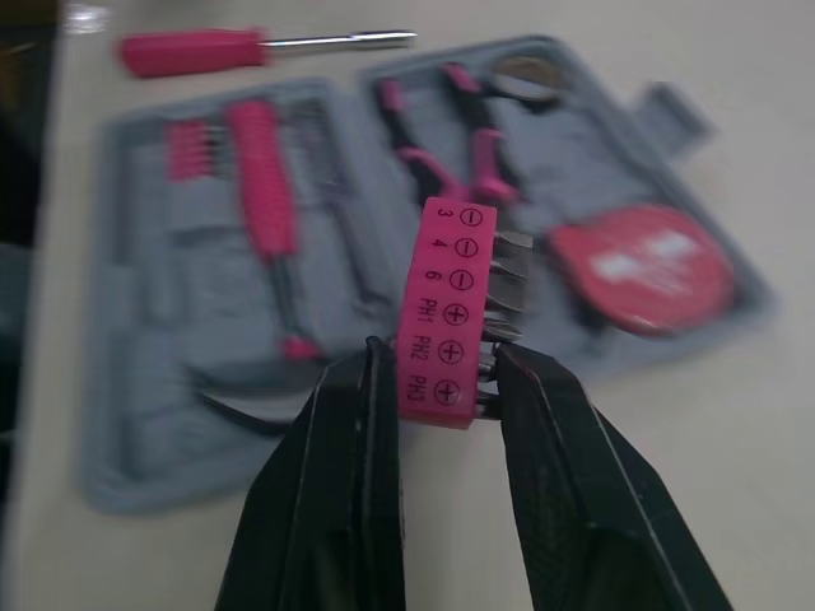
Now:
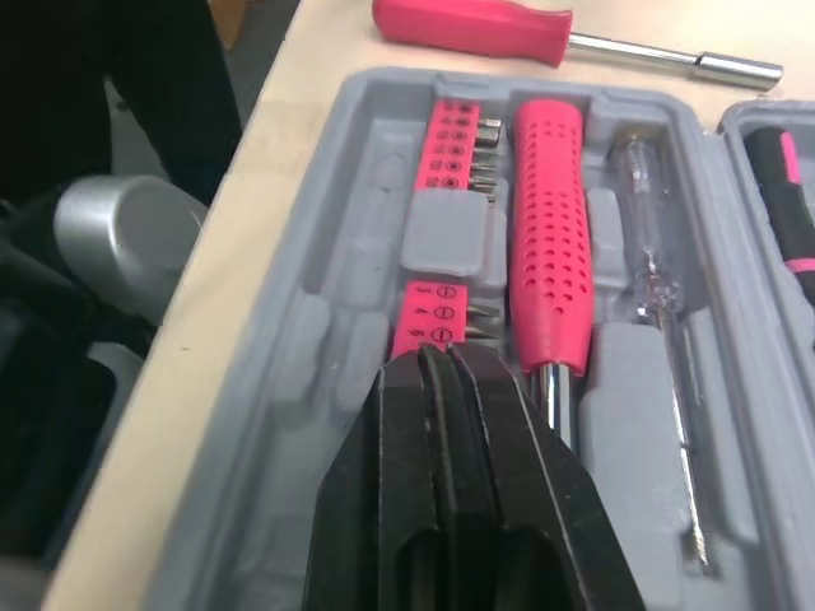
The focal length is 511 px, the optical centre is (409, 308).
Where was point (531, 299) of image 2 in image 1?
[258, 226]
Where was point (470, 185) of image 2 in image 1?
[206, 173]
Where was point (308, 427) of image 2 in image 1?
[149, 339]
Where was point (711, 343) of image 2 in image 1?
[362, 214]
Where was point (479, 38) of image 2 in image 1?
[193, 68]
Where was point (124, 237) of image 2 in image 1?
out of view
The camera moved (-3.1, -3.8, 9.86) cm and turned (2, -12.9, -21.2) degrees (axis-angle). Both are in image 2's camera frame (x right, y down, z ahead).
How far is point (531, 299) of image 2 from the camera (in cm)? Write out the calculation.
Match in image 1: (258, 226)
Lens distortion: small
Corrected for the turn = (258, 226) rotated by (-2, 12.9, 21.2) degrees = (410, 220)
Shift in x = 410 − 531 = -121 px
Pixels from centre = 410 − 409 = 1 px
Depth = (focal length × move right − pixels from centre × move ahead) ÷ shift = (511 × (-3.1) − 1 × 9.86) ÷ (-121) = (-1584.1 − 9.86) ÷ (-121) = -1593.96 ÷ (-121) = 13.2 cm
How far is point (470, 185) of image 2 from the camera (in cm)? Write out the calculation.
Match in image 1: (206, 173)
Lens distortion: small
Corrected for the turn = (206, 173) rotated by (-2, 12.9, 21.2) degrees = (383, 158)
Shift in x = 383 − 470 = -87 px
Pixels from centre = 383 − 409 = -26 px
Depth = (focal length × move right − pixels from centre × move ahead) ÷ shift = (511 × (-3.1) − (-26) × 9.86) ÷ (-87) = (-1584.1 − (-256.36)) ÷ (-87) = -1327.74 ÷ (-87) = 15.3 cm
